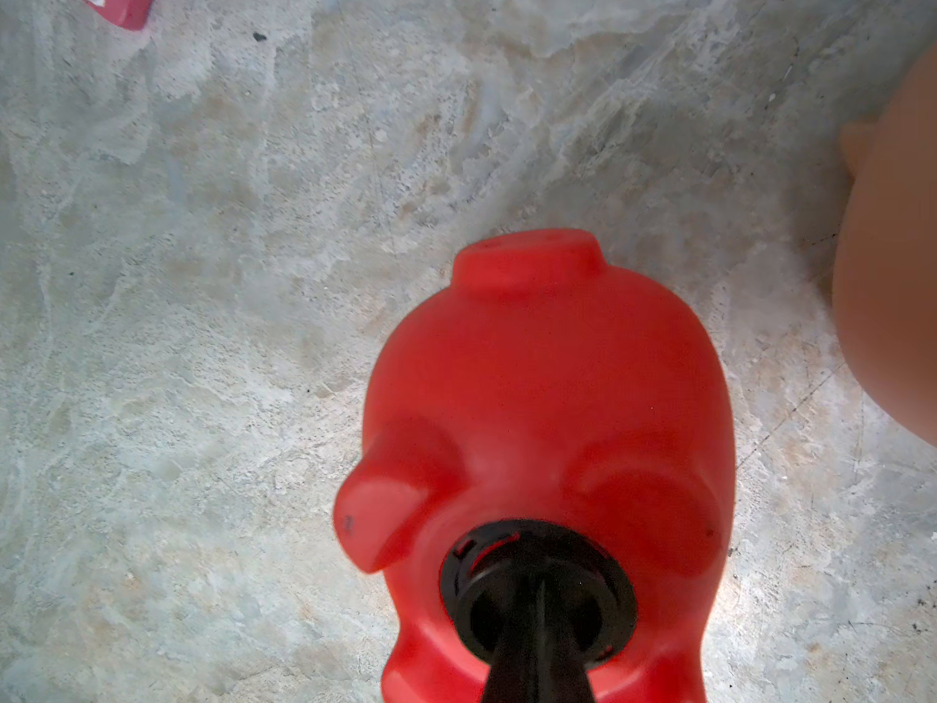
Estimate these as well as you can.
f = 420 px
**Question:** Work out how much the end effector should move sideways and vertically to point at the red piggy bank seen at [548, 404]. [centimetres]
**Answer:** Right by 0.4 cm; up by 4.4 cm.

**Question:** How far is the red piggy bank seen at [548, 404] beyond where the jaws currently end, along the gripper axis (centimetres)?
**Answer:** About 1.1 cm.

